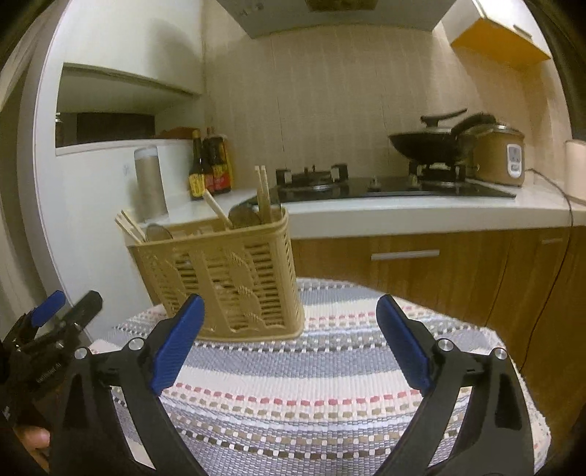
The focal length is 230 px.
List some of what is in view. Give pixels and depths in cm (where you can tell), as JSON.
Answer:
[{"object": "spoon bowl", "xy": [244, 218], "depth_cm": 21.4}, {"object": "wok", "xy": [425, 145], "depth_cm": 51.8}, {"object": "rice cooker", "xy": [500, 156]}, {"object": "counter", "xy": [421, 211], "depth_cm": 35.3}, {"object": "basket", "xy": [227, 282], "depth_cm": 22.9}]

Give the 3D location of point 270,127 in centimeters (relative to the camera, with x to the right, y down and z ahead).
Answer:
(-9.2, -48.5, 90.3)

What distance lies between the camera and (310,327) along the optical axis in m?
0.270

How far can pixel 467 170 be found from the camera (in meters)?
0.725

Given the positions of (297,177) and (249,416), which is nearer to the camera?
(249,416)

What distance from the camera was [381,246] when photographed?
400 mm

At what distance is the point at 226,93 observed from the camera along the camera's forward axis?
874 millimetres

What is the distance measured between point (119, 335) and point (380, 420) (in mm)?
392

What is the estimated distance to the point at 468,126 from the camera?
35.4 centimetres

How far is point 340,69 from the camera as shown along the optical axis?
0.755 metres

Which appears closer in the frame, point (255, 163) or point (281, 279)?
point (281, 279)

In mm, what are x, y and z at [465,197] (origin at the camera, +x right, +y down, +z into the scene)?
(392, -92, 392)

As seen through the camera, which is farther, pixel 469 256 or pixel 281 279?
pixel 469 256

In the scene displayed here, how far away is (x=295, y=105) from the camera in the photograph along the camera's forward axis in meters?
0.851

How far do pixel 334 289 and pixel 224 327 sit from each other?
0.173 meters

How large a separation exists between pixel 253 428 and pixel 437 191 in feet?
1.788

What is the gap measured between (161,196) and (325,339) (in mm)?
531

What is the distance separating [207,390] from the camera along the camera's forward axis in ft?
0.618
